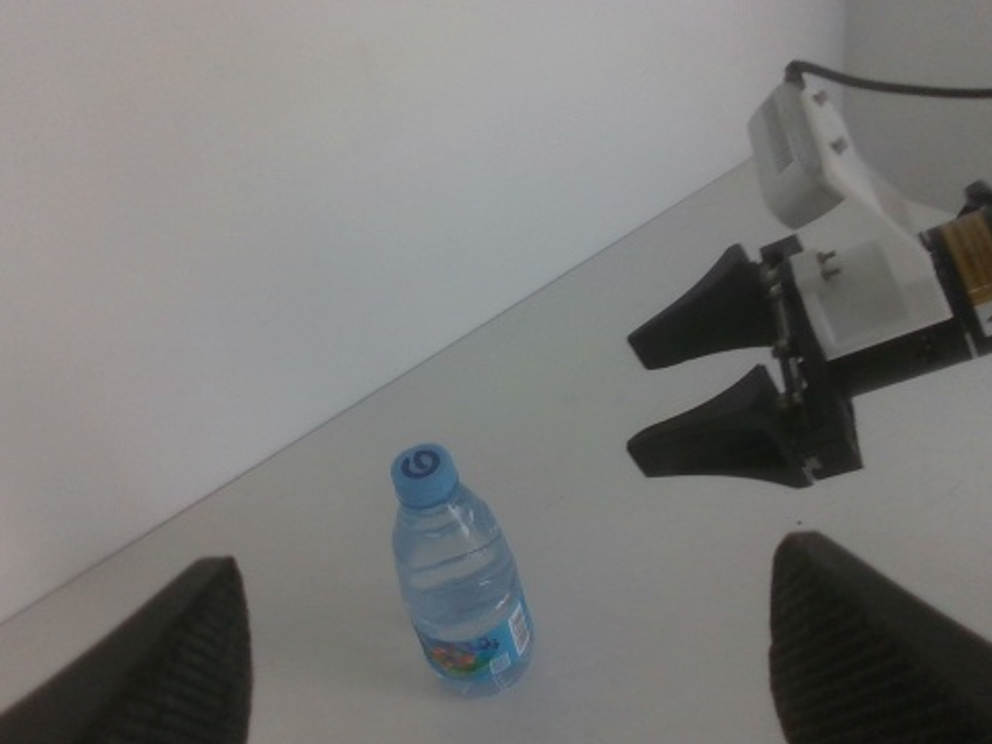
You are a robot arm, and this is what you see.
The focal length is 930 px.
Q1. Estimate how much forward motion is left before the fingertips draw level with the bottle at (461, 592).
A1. Approximately 30.3 cm.

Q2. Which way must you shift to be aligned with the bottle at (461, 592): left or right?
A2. Left.

